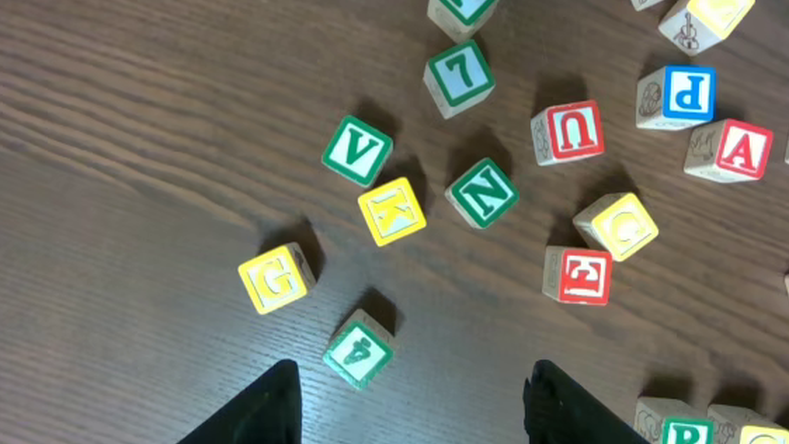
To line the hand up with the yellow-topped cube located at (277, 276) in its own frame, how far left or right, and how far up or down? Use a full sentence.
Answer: The in-plane displacement from the gripper axis to the yellow-topped cube located at (277, 276) amounts to 73 mm to the left and 63 mm down.
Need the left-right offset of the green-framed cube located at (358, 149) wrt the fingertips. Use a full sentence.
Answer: The horizontal offset in the image from the tool tip to the green-framed cube located at (358, 149) is 28 mm to the left.
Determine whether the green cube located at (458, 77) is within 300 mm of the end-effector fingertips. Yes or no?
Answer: Yes
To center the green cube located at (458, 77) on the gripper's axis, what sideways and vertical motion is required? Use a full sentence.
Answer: The alignment correction needed for the green cube located at (458, 77) in the gripper frame is 27 mm to the right and 34 mm up.
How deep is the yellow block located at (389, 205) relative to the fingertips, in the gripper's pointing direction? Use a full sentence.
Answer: Depth-wise, along the approach, the yellow block located at (389, 205) lies in front of the fingers by 160 mm.
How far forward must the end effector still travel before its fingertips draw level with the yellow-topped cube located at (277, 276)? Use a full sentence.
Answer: Counting only the direction the gripper points, the yellow-topped cube located at (277, 276) is ahead of the jaw tips by 142 mm.
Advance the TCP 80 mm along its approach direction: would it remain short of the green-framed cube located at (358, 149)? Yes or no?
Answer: Yes
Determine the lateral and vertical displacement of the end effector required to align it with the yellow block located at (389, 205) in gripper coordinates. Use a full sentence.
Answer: The in-plane displacement from the gripper axis to the yellow block located at (389, 205) amounts to 11 mm to the left and 29 mm down.
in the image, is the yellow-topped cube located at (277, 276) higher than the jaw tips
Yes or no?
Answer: Yes.
